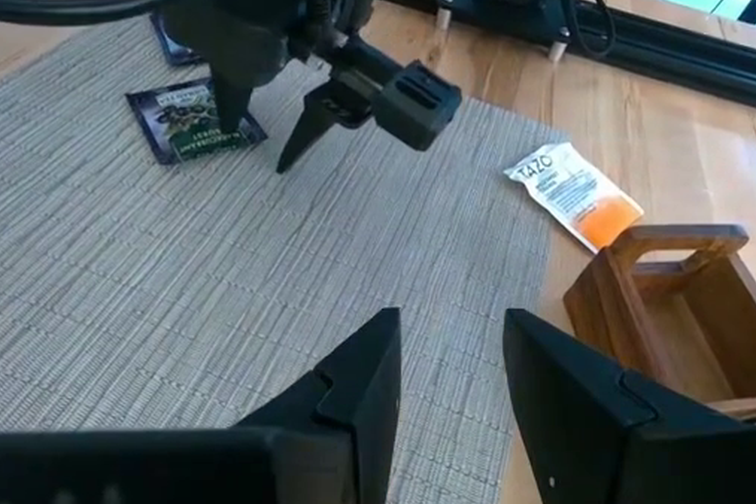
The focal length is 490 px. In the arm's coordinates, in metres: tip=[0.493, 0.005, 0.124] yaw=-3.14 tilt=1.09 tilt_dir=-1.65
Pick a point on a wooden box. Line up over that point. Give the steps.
Wooden box: at (679, 316)
Going straight down, the gripper lands at: (393, 482)
Offset right in the image ≈ 0.160 m
Offset up in the image ≈ 0.093 m
Image right, in the arm's axes = (cos(yaw), sin(yaw)) = (cos(-3.14), sin(-3.14)) = (-1.000, -0.002)
Image up, in the arm's axes = (-sin(yaw), cos(yaw)) = (0.002, -1.000)
Move = offset right × image right + offset up × image up = 0.160 × (-1.000, -0.002) + 0.093 × (0.002, -1.000) = (-0.160, -0.093) m
New position = tip + move = (0.493, 0.005) + (-0.160, -0.093) = (0.333, -0.088) m
Length of the move = √((-0.160)² + (-0.093)²) = 0.185 m
Lined up before moving (within 0.02 m)? 0.185 ≥ 0.02, so no
